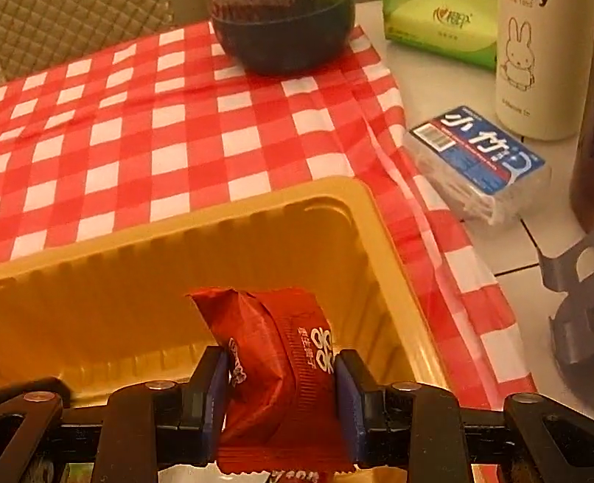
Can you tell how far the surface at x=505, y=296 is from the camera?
~272 millimeters

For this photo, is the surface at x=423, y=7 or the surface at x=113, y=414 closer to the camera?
the surface at x=113, y=414

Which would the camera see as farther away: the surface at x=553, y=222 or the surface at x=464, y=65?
the surface at x=464, y=65

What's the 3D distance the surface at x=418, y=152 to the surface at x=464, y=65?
~156 millimeters

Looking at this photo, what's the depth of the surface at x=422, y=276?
~285 millimeters

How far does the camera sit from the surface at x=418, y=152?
~330 millimeters

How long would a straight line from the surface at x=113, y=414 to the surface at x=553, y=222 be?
~291 millimeters

